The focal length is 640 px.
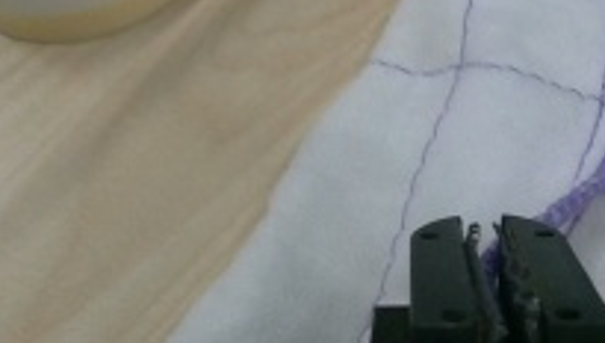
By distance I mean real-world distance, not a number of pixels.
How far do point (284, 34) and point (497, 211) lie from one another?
0.08 metres

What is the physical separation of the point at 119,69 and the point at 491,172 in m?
0.10

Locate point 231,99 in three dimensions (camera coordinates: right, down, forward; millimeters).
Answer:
(-16, -17, 162)

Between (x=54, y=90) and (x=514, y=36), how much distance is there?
113 mm

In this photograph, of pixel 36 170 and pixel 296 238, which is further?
pixel 36 170

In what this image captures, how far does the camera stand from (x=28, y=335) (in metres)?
0.14

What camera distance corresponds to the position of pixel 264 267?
136mm

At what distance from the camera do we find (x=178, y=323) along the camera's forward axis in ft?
0.44

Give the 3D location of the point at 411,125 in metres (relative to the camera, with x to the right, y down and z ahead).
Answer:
(0.025, -0.011, 0.148)

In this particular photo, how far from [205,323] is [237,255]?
1.5cm

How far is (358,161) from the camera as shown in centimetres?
14.6

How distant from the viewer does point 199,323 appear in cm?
13.2

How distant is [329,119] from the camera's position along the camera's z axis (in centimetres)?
15.3

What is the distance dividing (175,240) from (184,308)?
0.02 meters

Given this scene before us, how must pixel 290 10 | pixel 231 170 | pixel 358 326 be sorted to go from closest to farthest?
pixel 358 326
pixel 231 170
pixel 290 10

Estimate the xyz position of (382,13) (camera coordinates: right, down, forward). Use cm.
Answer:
(2.1, -4.1, 16.8)

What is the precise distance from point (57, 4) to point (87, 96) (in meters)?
0.02

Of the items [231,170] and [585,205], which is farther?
[231,170]

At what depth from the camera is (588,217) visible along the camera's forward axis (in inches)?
4.95

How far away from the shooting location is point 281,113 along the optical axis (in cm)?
15.7

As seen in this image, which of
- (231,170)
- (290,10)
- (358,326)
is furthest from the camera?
(290,10)

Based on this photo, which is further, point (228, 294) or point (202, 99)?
point (202, 99)

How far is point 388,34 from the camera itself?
164 mm
